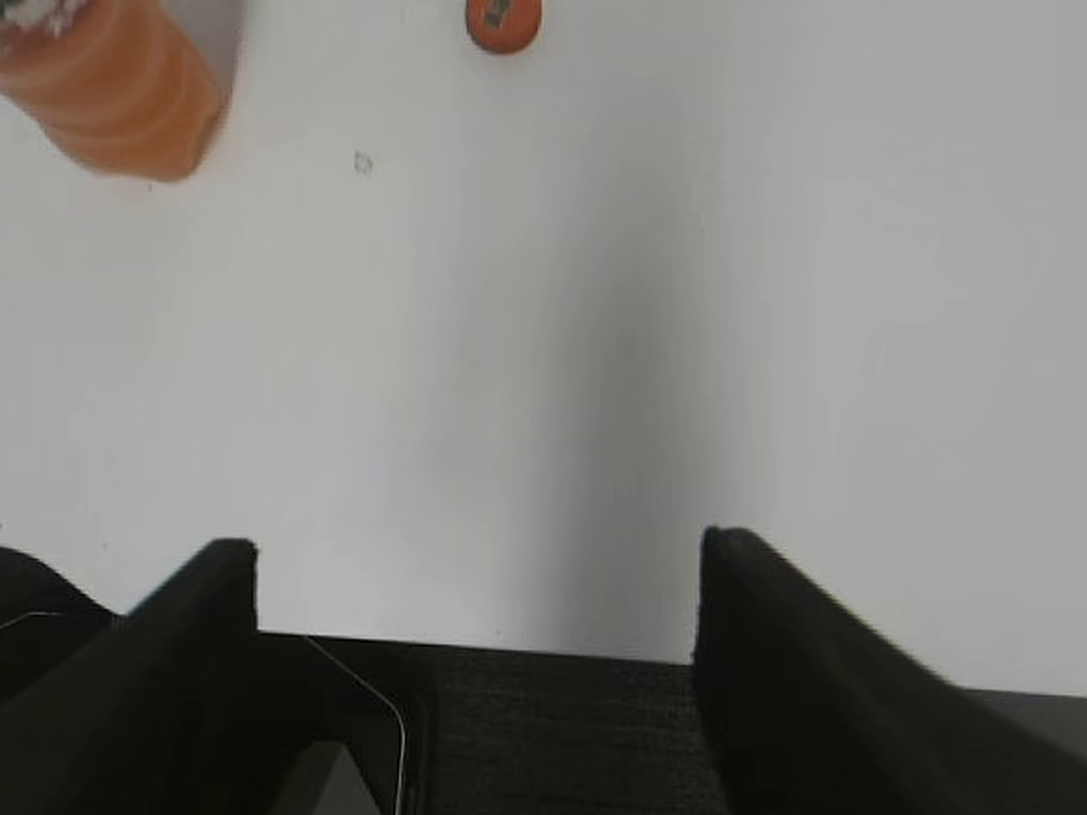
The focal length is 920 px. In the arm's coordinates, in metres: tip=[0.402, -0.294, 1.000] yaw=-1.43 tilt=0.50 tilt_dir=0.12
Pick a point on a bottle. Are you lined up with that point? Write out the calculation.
Bottle: pixel (105, 74)
Where the gripper would land: (465, 526)
Error right in the image ~ -0.103 m
Error up in the image ~ 0.135 m
Image right, in the arm's axes = (cos(yaw), sin(yaw)) = (cos(-1.43), sin(-1.43)) = (0.140, -0.990)
Image up, in the arm's axes = (-sin(yaw), cos(yaw)) = (0.990, 0.140)
Move = error right * image right + error up * image up = -0.103 * (0.140, -0.990) + 0.135 * (0.990, 0.140) = (0.119, 0.121) m
Target = tip + move = (0.402, -0.294) + (0.119, 0.121) = (0.521, -0.173) m
Length of the move = sqrt(0.119**2 + 0.121**2) = 0.170 m
Lined up (within 0.02 m)? 0.170 >= 0.02, so no
